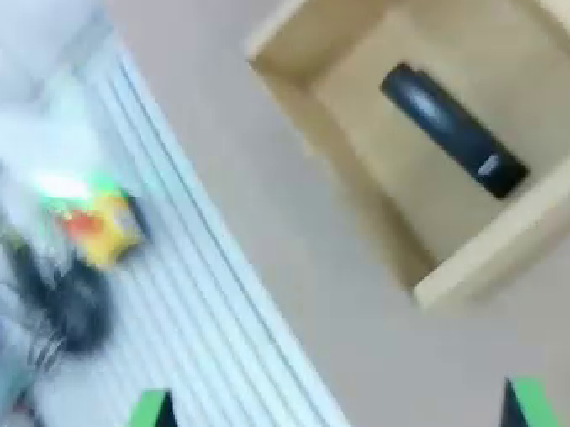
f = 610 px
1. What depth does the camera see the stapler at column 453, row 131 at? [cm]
40.7 centimeters.
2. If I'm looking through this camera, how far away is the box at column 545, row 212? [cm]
33.3 centimeters.
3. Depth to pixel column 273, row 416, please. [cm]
69.2 centimeters.
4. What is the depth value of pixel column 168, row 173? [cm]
80.3 centimeters.
